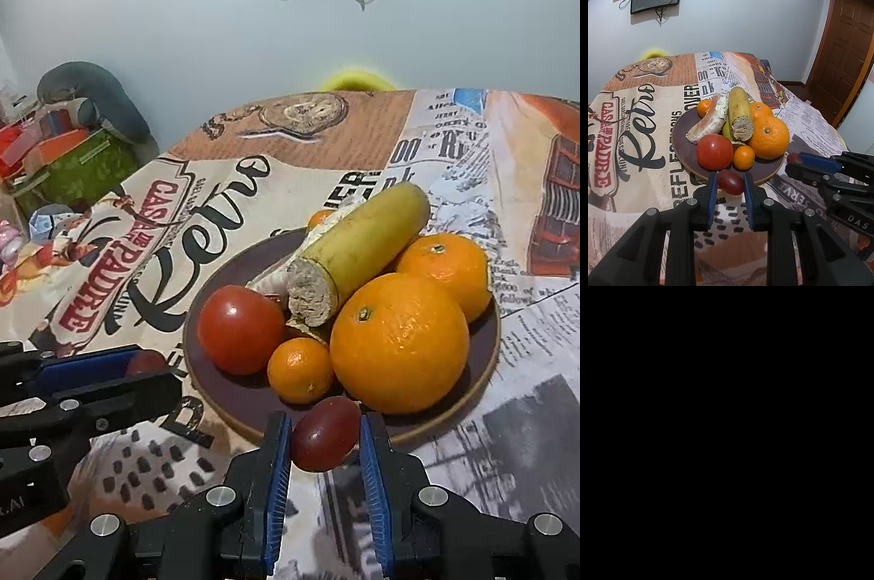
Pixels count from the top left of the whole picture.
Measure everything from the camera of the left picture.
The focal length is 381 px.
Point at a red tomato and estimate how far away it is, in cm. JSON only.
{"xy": [241, 326], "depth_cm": 19.1}
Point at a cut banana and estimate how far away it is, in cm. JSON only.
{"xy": [362, 244], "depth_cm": 18.8}
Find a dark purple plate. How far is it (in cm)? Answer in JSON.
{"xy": [487, 349], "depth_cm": 19.2}
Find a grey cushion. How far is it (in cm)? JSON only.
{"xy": [86, 103], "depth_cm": 109.6}
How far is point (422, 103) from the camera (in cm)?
45.8
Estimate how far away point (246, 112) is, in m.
0.498
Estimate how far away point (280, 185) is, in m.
0.397
